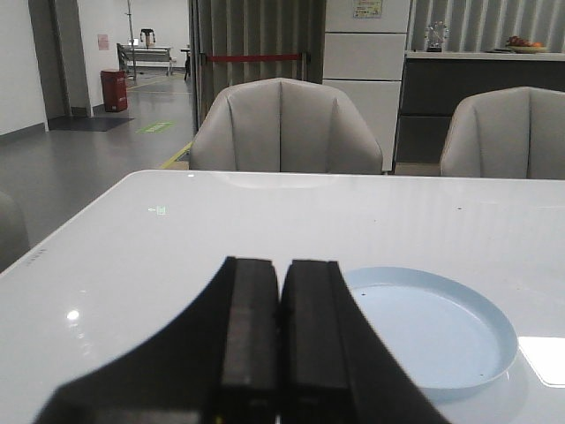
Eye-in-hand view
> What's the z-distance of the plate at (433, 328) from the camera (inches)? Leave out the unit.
16.9
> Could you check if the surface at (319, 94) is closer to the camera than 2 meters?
Yep.
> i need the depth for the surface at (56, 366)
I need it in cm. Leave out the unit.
37.4
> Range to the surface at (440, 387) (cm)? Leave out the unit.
35.7
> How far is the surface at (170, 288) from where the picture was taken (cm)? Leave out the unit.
49.2
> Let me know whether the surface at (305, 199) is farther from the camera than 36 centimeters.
Yep.
